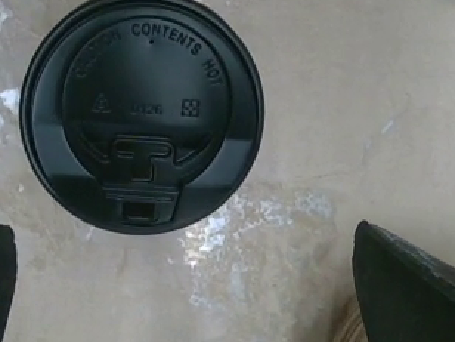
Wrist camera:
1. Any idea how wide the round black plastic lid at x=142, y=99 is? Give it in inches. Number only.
3.4
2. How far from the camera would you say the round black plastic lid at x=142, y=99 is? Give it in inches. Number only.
8.0
